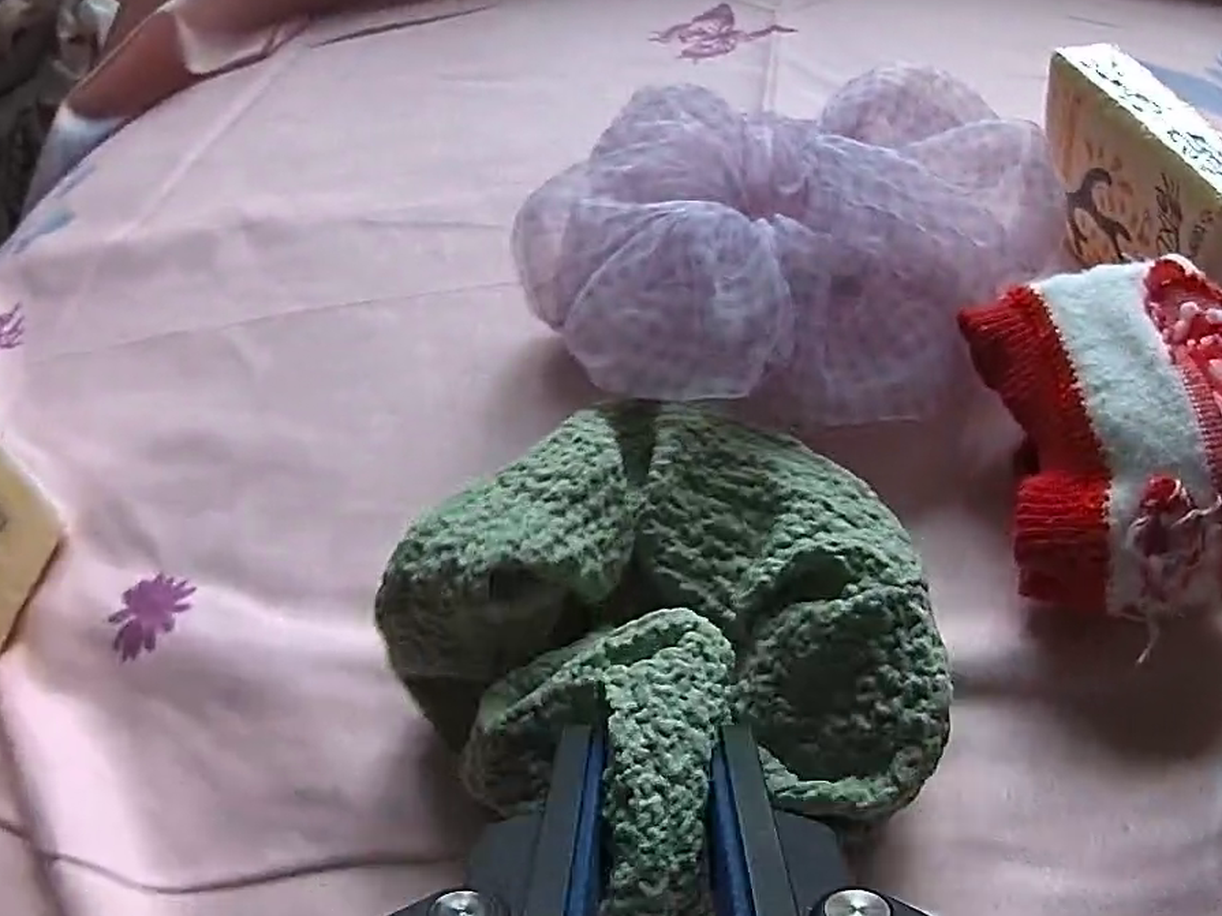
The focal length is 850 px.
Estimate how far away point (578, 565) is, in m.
0.131
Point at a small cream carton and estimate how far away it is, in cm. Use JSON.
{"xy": [1155, 182], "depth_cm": 14.3}
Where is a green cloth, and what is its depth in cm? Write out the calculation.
Pixel: (662, 576)
Endpoints: (478, 797), (880, 501)
Apparent span = sqrt((880 - 478)^2 + (797 - 501)^2) = 499 px
True span: about 8.0 cm
Distance from the camera = focal length * true span / apparent span = 850 * 8.0 / 499 = 13.6 cm
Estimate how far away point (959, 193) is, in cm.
15.9
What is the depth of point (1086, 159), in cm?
16.7
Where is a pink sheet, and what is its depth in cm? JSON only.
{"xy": [253, 336], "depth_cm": 22.6}
